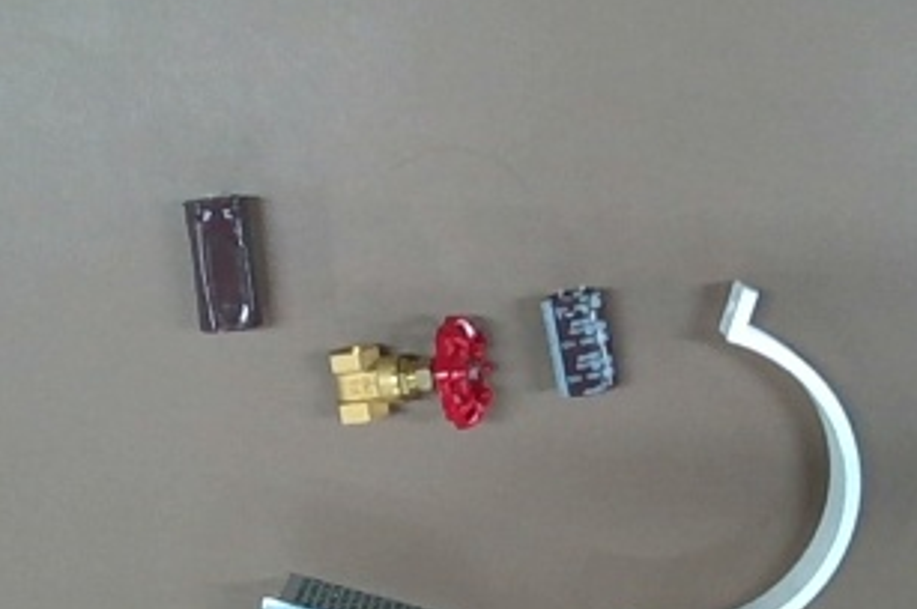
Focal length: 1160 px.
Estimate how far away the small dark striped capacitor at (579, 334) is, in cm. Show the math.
True span ~ 4.8 cm
Edges: (572, 292), (589, 395)
Apparent span = sqrt((589 - 572)**2 + (395 - 292)**2) = 104 px
Depth = focal length * true span / apparent span = 1160 * 4.8 / 104 = 53.5 cm
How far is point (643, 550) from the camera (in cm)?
57.9
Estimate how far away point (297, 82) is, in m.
0.54
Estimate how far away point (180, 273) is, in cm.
55.4
